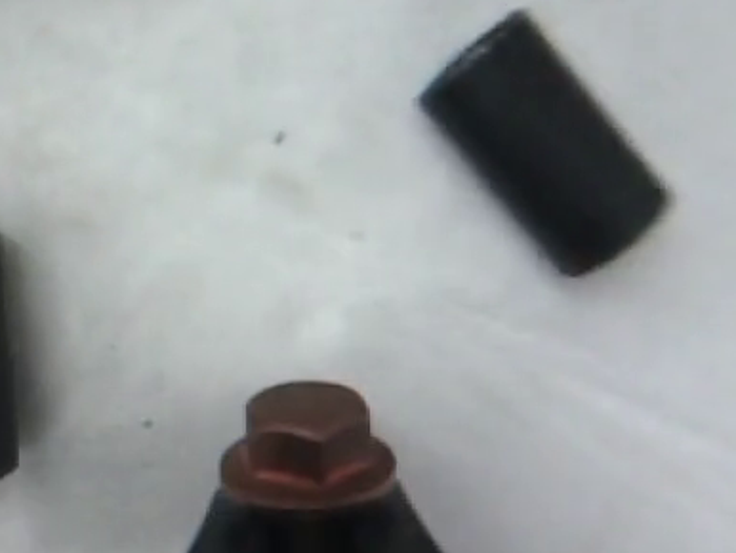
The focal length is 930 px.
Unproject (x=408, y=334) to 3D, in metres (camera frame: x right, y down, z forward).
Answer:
(0.006, 0.009, 0.138)

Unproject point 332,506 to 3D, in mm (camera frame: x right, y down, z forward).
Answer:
(-4, 24, 99)

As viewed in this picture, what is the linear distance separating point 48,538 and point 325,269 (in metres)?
0.059

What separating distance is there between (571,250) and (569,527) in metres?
0.046

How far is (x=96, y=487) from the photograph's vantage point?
13.9 cm

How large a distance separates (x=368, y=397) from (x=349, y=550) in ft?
0.132

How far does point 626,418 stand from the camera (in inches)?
5.66

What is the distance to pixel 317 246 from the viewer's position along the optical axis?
5.26 inches

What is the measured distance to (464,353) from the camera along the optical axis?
0.457ft

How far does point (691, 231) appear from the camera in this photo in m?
0.138

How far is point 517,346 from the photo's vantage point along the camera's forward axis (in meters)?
0.140

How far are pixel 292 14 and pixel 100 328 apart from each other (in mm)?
52

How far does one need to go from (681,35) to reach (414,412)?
65mm

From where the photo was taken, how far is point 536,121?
12.2 centimetres

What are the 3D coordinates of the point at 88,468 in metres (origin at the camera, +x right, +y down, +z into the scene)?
(-0.042, 0.029, 0.138)

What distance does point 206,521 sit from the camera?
4.17 inches

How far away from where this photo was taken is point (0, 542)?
13.9cm

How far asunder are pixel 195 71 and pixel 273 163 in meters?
0.016
